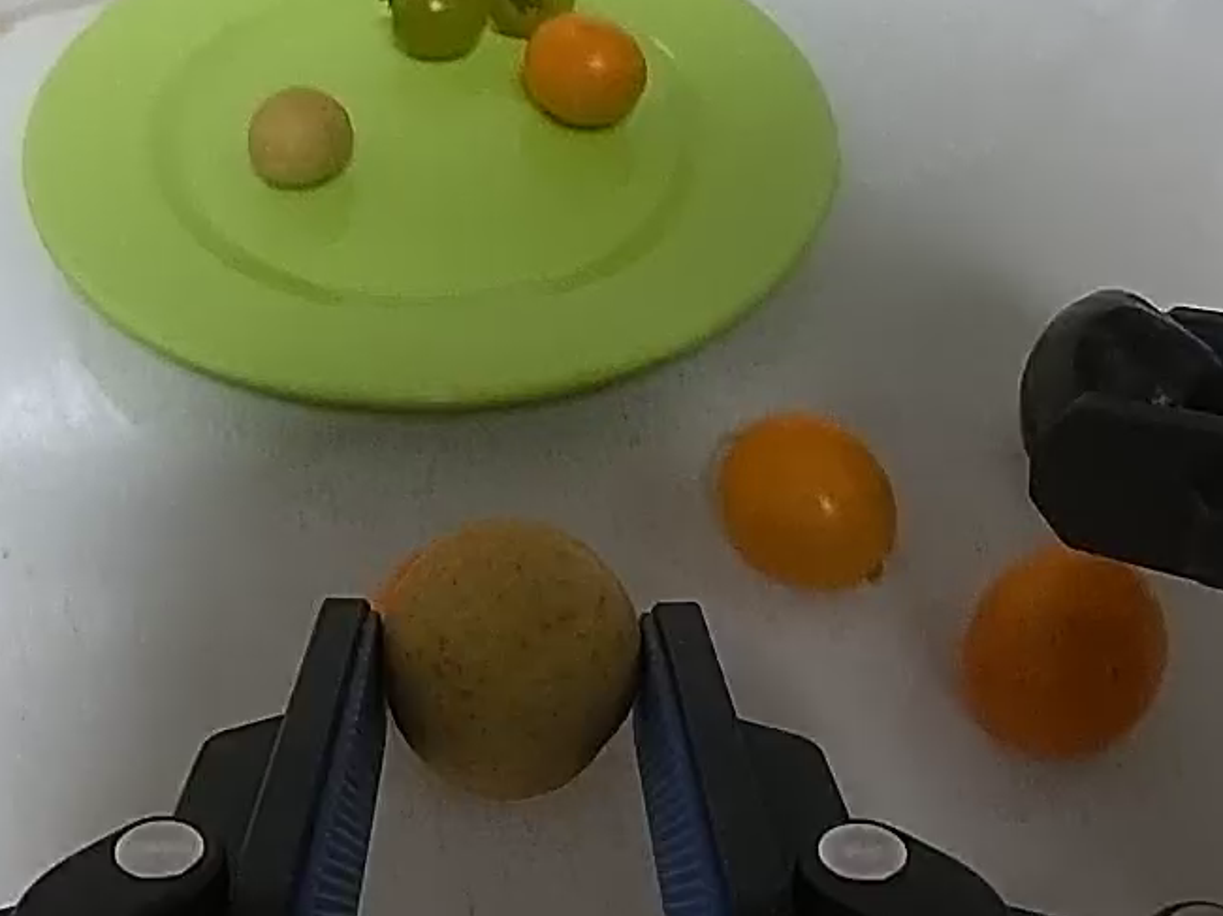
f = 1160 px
If the image were flipped only top to bottom, which side of the orange fruit near column 1069, row 640 would the brown round fruit near column 505, row 623 be on, left or right?
[A] left
[B] right
=> [A] left
Which direction, left or right from the camera's perspective, does the brown round fruit near column 505, row 623 travel if someone pushes it directly away from the orange fruit near column 1069, row 640?
[A] right
[B] left
=> [B] left
If the gripper always grabs whichever remaining object is closest to the camera, would it grab the brown round fruit near column 505, row 623 later than the orange fruit near column 1069, row 640?
[A] yes
[B] no
=> [B] no
